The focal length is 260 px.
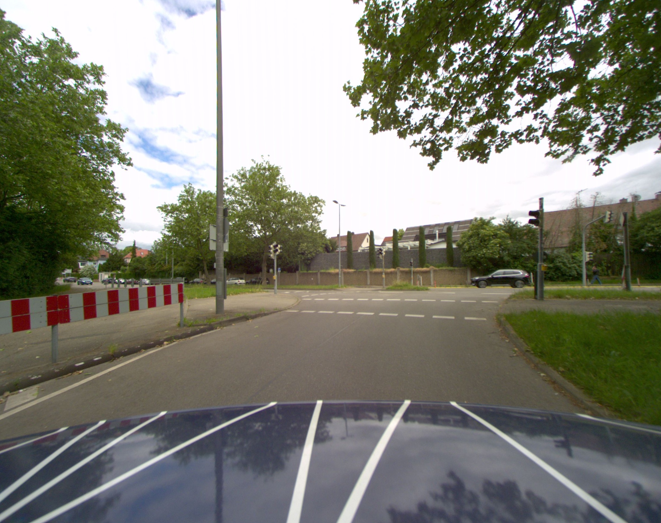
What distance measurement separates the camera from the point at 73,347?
5.94 metres

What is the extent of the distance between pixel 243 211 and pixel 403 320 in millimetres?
26476

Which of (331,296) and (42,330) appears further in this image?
(331,296)

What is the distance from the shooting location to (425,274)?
33.3 metres

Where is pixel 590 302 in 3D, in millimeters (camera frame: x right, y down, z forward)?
(8463, 1365, 8845)

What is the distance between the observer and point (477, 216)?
99.8 ft

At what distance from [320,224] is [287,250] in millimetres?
14007

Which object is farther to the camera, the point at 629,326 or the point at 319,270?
the point at 319,270

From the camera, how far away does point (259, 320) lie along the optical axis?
27.2 ft

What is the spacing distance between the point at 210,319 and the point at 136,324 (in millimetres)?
2898

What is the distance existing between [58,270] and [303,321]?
23549mm

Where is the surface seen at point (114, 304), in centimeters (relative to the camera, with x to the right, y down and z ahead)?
(-439, 86, 506)

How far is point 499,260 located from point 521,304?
23227mm

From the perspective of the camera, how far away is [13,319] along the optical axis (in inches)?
147

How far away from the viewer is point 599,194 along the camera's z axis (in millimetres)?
28883

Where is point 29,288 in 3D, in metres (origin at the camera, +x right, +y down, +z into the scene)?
(-19.99, 1.77, 16.33)

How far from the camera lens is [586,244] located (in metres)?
29.7

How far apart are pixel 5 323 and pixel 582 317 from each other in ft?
34.9

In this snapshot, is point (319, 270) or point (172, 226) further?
point (319, 270)

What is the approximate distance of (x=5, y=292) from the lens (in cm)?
1478

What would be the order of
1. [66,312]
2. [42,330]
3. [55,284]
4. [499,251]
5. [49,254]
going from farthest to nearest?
[499,251]
[55,284]
[49,254]
[66,312]
[42,330]

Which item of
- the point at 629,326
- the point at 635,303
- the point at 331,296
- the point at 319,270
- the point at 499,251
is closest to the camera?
the point at 629,326

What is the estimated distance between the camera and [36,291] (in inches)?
659
